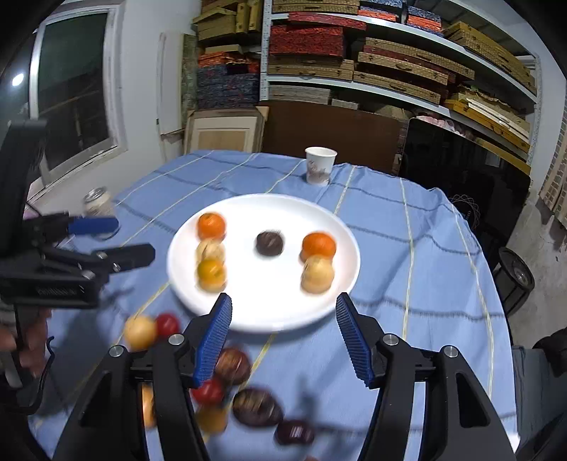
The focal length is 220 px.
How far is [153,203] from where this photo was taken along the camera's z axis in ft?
1.398

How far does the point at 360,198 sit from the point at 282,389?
0.428 metres

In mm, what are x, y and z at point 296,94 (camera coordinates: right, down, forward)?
(73, -937, 1158)

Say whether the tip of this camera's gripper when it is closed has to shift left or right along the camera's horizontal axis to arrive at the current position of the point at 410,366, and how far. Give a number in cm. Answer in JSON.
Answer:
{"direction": "right", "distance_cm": 4.3}

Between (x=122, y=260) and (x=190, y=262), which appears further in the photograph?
(x=190, y=262)

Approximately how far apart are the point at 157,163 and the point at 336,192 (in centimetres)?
144.4

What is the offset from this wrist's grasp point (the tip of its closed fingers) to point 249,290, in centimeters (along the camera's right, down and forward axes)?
(-4.5, 2.3, 13.4)

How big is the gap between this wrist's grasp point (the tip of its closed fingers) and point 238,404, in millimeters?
115

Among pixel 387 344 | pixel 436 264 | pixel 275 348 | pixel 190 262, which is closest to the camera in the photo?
pixel 387 344

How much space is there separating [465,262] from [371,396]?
31.8 cm

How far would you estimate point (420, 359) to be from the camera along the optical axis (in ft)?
0.216

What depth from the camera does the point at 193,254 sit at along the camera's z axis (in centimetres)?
29.6

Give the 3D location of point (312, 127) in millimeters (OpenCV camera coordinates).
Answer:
(169, -699, 1195)

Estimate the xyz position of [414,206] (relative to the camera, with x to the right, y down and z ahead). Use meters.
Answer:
(0.325, -0.088, 0.474)

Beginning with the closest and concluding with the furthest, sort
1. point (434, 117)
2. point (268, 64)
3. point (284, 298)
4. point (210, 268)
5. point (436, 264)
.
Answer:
1. point (210, 268)
2. point (284, 298)
3. point (436, 264)
4. point (434, 117)
5. point (268, 64)

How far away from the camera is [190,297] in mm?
218

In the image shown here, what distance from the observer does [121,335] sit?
0.637ft

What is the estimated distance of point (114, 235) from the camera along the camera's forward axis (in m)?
0.340

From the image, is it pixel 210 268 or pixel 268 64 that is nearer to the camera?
pixel 210 268

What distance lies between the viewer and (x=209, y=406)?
0.144 metres

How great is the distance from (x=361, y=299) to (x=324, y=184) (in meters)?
0.330

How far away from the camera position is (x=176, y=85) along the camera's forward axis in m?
1.161

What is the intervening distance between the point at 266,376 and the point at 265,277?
12.9 centimetres

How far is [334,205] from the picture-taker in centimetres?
44.8

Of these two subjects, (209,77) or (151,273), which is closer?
(151,273)

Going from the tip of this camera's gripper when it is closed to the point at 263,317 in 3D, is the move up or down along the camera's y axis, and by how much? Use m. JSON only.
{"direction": "down", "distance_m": 0.048}

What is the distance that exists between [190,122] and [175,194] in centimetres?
128.5
